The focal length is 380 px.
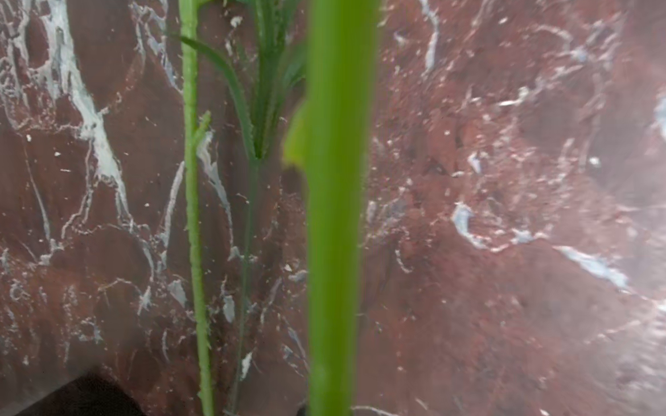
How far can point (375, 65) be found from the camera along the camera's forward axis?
0.139 m

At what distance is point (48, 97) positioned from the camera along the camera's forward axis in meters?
0.208

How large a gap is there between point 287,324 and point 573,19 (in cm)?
15.1

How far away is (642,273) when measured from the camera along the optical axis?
0.121 meters

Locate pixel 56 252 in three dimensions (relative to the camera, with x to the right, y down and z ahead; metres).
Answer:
(-0.169, 0.026, 0.229)

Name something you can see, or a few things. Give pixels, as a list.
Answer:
- green stem [340,157]

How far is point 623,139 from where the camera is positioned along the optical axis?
11.7 cm

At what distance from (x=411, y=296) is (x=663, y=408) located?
0.084 m

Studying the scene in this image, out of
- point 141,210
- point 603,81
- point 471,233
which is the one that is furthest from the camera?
point 141,210

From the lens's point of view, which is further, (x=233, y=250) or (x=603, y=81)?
(x=233, y=250)

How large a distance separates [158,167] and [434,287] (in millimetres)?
139

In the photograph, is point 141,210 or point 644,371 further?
point 141,210

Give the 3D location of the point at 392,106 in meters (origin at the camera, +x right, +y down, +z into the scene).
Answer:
(0.022, -0.035, 0.140)

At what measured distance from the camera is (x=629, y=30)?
0.367 feet

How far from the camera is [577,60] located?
118 millimetres

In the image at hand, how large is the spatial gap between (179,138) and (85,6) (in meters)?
0.081

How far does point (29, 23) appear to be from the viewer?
20.4 centimetres

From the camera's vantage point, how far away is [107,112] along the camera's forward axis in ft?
0.635
